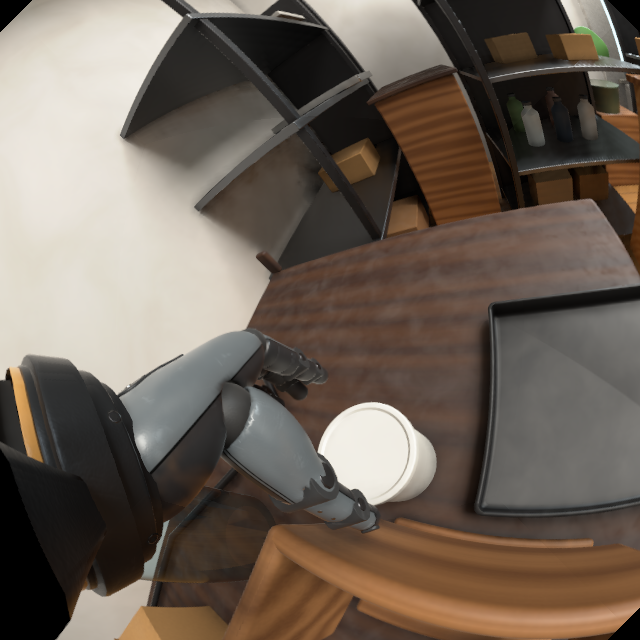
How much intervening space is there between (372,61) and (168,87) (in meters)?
1.682

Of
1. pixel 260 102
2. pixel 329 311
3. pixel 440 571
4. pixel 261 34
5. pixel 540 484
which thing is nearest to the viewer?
pixel 440 571

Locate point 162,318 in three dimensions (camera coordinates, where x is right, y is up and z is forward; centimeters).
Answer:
(-49.3, 0.5, 70.9)

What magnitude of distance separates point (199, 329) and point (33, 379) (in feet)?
2.802

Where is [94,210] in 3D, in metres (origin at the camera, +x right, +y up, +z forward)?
(-0.685, 0.333, 0.526)

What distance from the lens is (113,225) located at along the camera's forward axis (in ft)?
1.908

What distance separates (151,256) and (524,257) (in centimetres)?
93.5

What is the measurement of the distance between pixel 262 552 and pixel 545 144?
153.7cm

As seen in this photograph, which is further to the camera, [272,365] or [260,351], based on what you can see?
[272,365]

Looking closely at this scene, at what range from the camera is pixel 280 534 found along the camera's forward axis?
9.3 centimetres

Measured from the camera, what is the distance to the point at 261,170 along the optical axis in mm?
1079

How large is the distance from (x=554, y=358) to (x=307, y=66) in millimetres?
1849

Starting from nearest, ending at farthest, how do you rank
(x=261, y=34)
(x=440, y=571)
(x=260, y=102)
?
(x=440, y=571)
(x=261, y=34)
(x=260, y=102)

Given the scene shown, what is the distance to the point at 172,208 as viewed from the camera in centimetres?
74.4

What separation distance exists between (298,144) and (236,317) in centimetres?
113.3

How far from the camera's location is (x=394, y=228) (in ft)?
3.951

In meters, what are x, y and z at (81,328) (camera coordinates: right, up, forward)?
(-0.660, -0.024, 0.502)

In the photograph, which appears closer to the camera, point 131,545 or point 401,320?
point 131,545

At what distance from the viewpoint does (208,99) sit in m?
0.829

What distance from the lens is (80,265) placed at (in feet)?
1.649

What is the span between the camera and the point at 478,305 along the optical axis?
311 millimetres

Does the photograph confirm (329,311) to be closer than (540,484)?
No

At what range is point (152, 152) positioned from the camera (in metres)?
0.663
